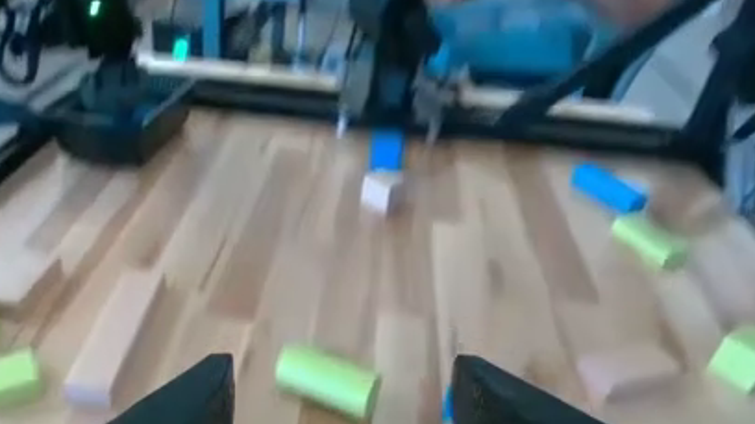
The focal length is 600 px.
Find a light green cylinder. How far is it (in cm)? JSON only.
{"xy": [317, 376], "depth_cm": 36.8}
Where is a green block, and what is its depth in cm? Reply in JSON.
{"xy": [752, 349], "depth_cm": 39.9}
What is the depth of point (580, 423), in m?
0.08
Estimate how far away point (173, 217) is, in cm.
54.3
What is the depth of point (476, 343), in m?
0.43
